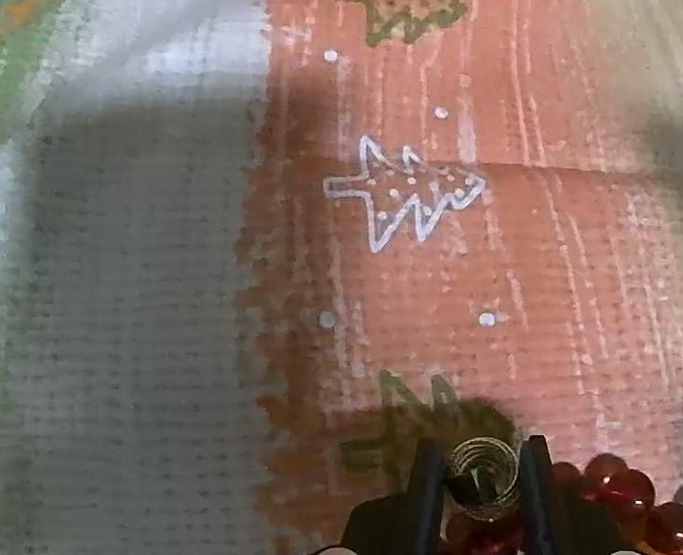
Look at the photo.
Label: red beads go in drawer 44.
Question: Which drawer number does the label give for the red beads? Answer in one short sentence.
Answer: The red beads go in drawer 44.

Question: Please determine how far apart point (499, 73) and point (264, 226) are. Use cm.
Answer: 8.8 cm

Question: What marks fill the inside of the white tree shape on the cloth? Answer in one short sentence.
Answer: It is filled with small pale dots.

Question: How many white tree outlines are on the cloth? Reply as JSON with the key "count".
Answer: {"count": 1}

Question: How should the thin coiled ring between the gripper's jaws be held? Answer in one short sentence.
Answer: Hold it with a light grip so the coils aren't squashed out of shape.

